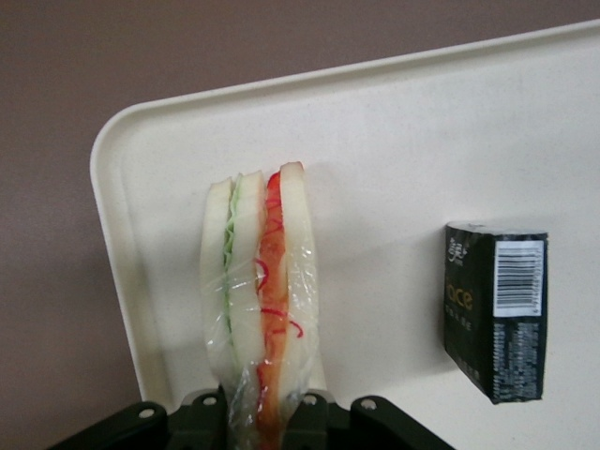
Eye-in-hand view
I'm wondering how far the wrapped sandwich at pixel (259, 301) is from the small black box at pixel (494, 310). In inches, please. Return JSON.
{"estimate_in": 4.0}

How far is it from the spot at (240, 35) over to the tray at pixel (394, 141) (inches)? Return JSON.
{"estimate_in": 4.0}

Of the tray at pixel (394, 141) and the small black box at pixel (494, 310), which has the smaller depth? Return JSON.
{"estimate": "small black box"}

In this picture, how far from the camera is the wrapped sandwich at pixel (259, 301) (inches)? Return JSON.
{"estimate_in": 5.2}

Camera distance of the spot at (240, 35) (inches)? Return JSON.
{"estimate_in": 7.7}

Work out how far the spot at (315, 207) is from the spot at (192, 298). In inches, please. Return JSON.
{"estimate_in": 3.4}

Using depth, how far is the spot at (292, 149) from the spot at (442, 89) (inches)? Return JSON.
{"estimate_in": 3.5}

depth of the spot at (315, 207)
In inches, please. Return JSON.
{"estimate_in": 7.9}

